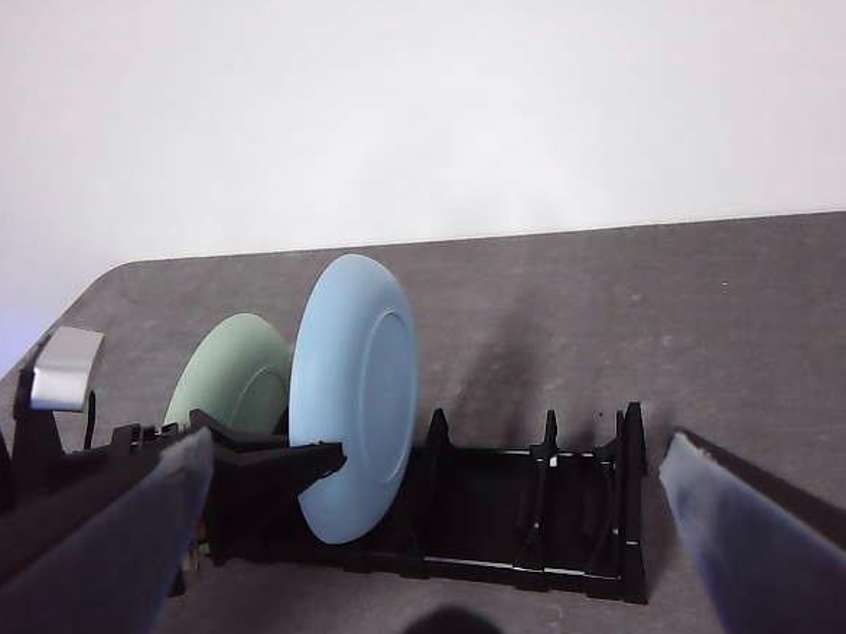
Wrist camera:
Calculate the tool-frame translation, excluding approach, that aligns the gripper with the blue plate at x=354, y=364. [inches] 2.2 in to the left, 4.3 in down
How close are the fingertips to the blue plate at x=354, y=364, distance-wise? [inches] 11.4 in
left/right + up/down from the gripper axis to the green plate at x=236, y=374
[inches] 6.0 in to the left, 5.7 in down
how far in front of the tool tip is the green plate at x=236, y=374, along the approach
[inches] 12.7 in
